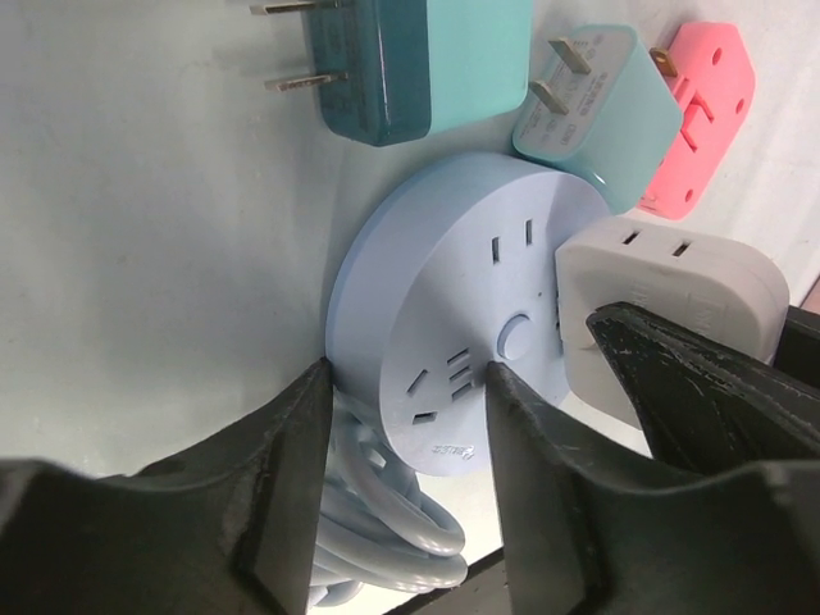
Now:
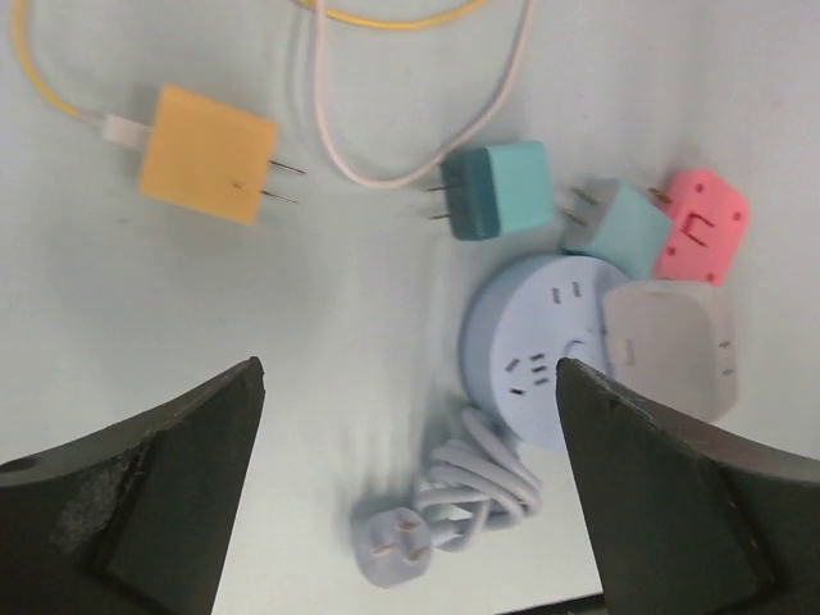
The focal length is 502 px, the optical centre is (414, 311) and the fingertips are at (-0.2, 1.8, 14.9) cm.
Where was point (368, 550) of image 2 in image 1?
out of view
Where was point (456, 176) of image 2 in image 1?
out of view
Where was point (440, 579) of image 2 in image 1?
out of view
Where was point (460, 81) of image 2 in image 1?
out of view
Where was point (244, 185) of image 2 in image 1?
out of view
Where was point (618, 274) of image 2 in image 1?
[599, 204]
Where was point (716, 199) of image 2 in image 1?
[729, 77]
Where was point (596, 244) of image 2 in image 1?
[577, 151]
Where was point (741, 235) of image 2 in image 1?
[735, 133]
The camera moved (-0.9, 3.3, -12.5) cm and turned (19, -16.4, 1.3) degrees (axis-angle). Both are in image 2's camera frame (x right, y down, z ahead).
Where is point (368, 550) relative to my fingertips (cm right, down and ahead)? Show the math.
Match in image 1: out of view, so can't triangulate
Estimated depth ≈ 24.0 cm
Right of the camera = (x − centre x) × depth / focal length = (368 − 414) × 24.0 / 502 = -2.2 cm
Down from the camera = (y − centre y) × depth / focal length = (550 − 311) × 24.0 / 502 = 11.4 cm
Offset = (right, down, depth) − fingertips = (-2.2, 11.4, 24.0) − (-0.2, 1.8, 14.9) = (-2.0, 9.6, 9.1) cm
Would closing now pinch that exact spot? no
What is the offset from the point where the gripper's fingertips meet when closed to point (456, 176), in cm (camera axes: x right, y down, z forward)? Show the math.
Match in image 1: out of view, so can't triangulate
Estimated depth ≈ 23.3 cm
Right of the camera = (x − centre x) × depth / focal length = (456 − 414) × 23.3 / 502 = 1.9 cm
Down from the camera = (y − centre y) × depth / focal length = (176 − 311) × 23.3 / 502 = -6.3 cm
Offset = (right, down, depth) − fingertips = (1.9, -6.3, 23.3) − (-0.2, 1.8, 14.9) = (2.1, -8.1, 8.4) cm
Would closing now pinch that exact spot? no
